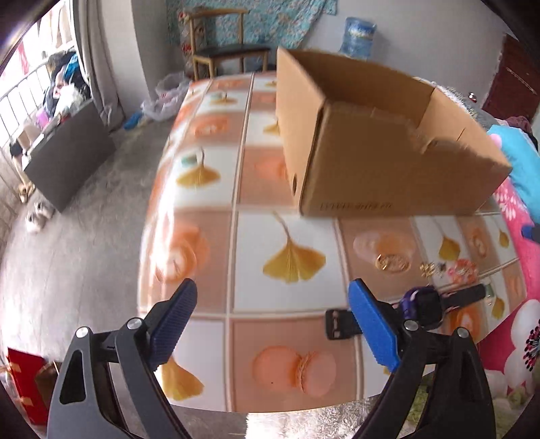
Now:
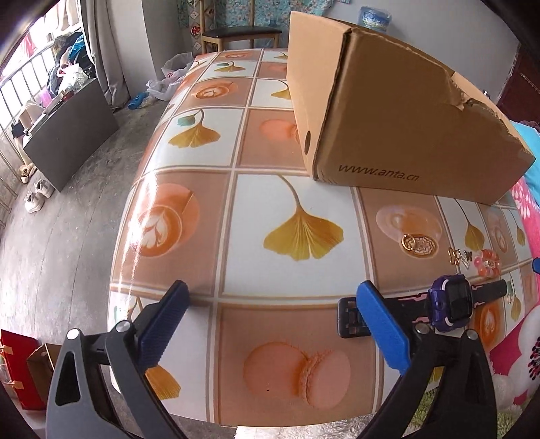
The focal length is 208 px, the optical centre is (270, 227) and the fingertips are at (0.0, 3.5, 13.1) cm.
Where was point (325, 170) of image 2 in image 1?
[309, 209]
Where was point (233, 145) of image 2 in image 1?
[232, 184]
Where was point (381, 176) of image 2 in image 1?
[357, 208]
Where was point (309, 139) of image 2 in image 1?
[296, 181]
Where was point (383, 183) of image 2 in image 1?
[361, 213]
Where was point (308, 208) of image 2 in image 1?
[297, 240]
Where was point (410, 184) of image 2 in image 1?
[385, 210]
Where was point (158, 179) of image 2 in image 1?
[171, 218]
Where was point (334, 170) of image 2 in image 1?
[316, 209]
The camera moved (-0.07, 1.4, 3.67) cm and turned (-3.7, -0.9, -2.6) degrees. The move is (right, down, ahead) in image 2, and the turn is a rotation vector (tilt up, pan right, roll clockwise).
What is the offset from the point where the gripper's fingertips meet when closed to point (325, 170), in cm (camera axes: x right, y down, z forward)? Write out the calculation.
Same point in image 1: (309, 209)
Lens distortion: too large to triangulate
Depth: about 14.0 cm
Right of the camera: about 3.9 cm
Down from the camera: about -4.1 cm
Offset = (right, down, depth) - fingertips = (3.9, -4.1, 14.0) - (0.0, 3.5, 13.1) = (3.9, -7.6, 0.9) cm
Would the fingertips close on that exact spot? no
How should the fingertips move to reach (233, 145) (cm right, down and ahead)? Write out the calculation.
Same point in image 1: (232, 184)
Lens distortion: too large to triangulate
Depth: about 17.1 cm
Right of the camera: about -3.3 cm
Down from the camera: about -7.3 cm
Offset = (right, down, depth) - fingertips = (-3.3, -7.3, 17.1) - (0.0, 3.5, 13.1) = (-3.3, -10.8, 4.0) cm
Would the fingertips close on that exact spot? no
